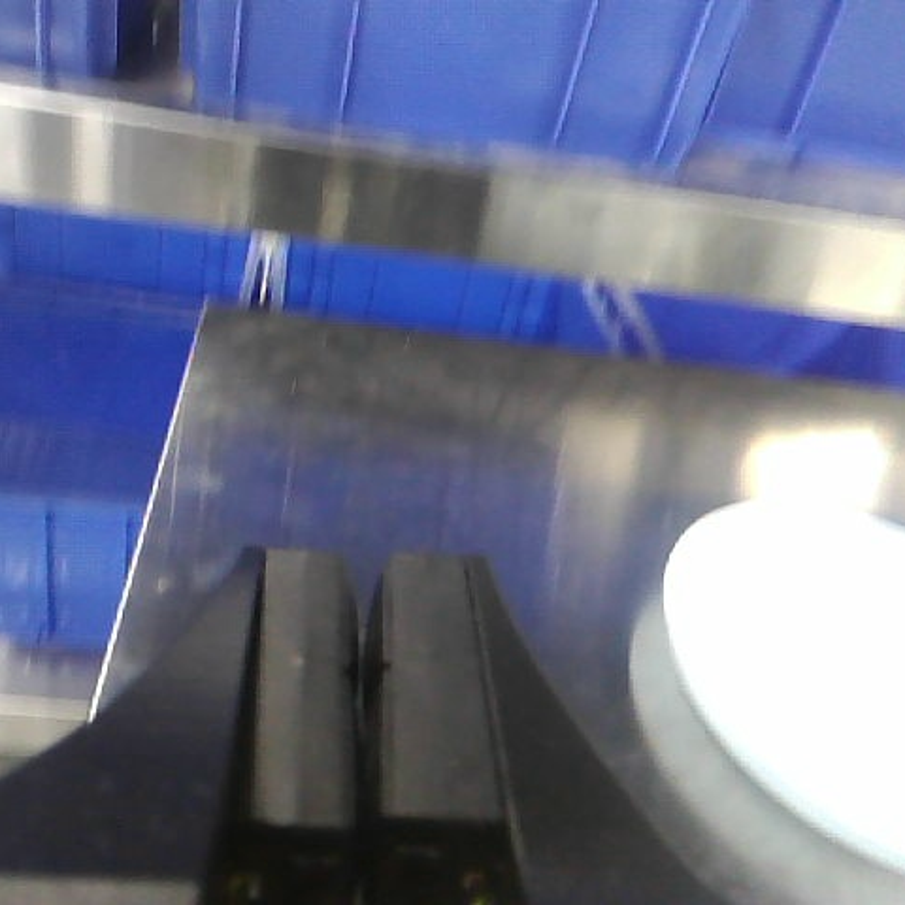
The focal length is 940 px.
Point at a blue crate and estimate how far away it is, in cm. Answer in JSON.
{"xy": [574, 76], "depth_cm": 55.9}
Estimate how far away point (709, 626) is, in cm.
39.1
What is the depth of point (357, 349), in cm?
54.6
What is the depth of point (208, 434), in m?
0.462
